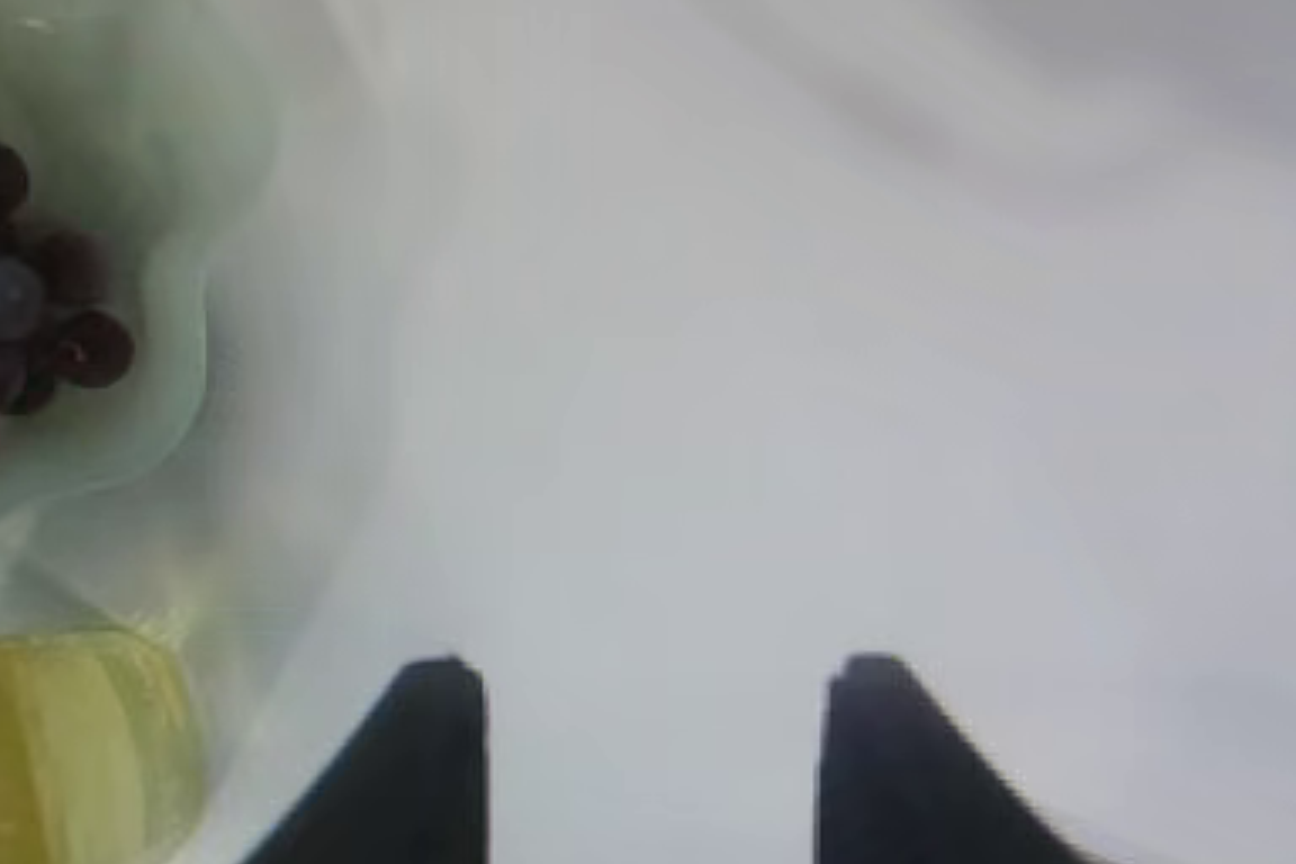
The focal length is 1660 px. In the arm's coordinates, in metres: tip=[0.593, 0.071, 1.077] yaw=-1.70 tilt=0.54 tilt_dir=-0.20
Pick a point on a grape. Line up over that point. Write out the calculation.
Grape: pixel (1, 298)
Where the gripper would land: (581, 660)
Offset right in the image ~ -0.129 m
Offset up in the image ~ 0.078 m
Image right, in the arm's axes = (cos(yaw), sin(yaw)) = (cos(-1.70), sin(-1.70)) = (-0.129, -0.992)
Image up, in the arm's axes = (-sin(yaw), cos(yaw)) = (0.992, -0.129)
Move = offset right * image right + offset up * image up = -0.129 * (-0.129, -0.992) + 0.078 * (0.992, -0.129) = (0.094, 0.118) m
Goal = tip + move = (0.593, 0.071) + (0.094, 0.118) = (0.687, 0.189) m
Length of the move = sqrt(0.094**2 + 0.118**2) = 0.151 m
Lined up to begin with (within 0.02 m)? 0.151 >= 0.02, so no
